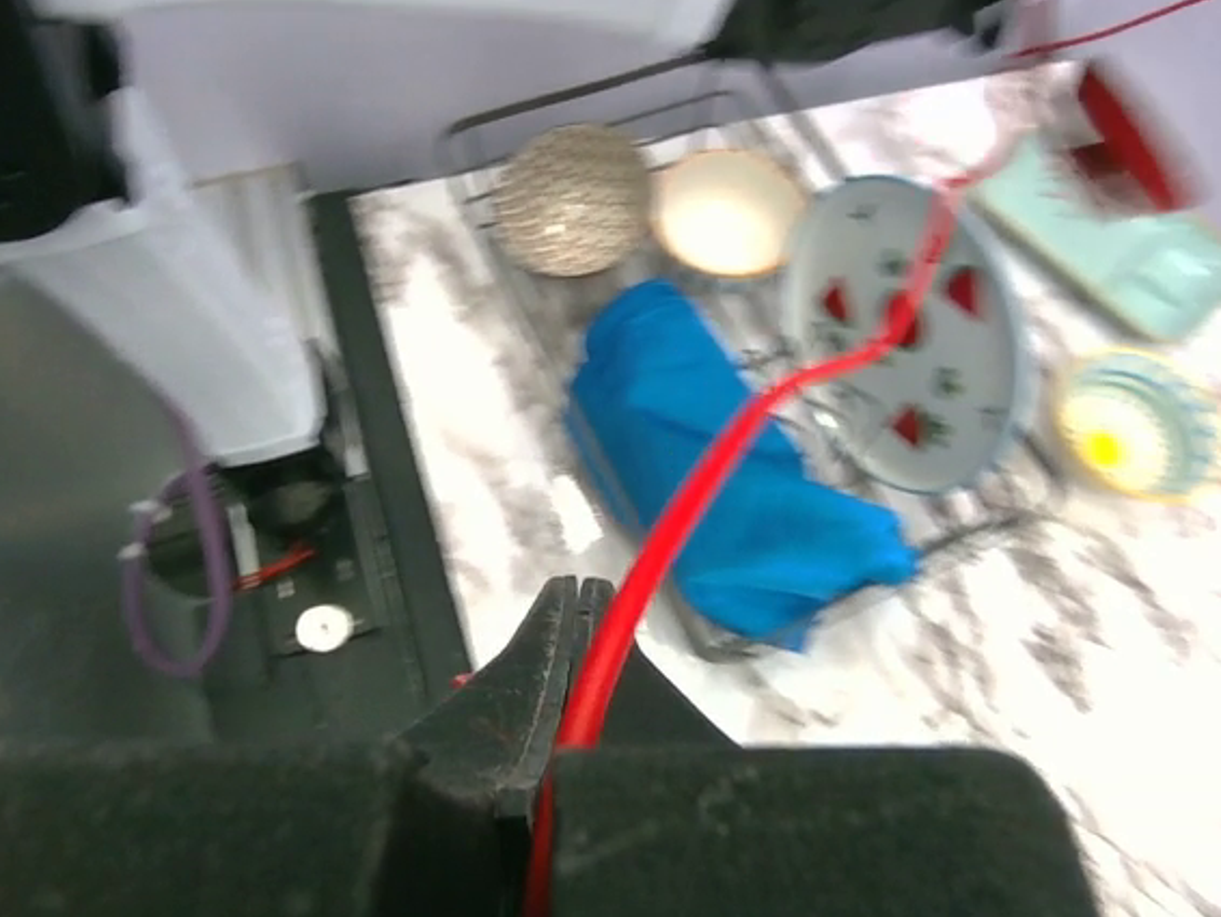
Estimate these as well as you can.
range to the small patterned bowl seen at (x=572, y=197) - 60 centimetres
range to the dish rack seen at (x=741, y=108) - 74 centimetres
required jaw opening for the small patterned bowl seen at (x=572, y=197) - 11 centimetres
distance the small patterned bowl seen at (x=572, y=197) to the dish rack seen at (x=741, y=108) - 24 centimetres
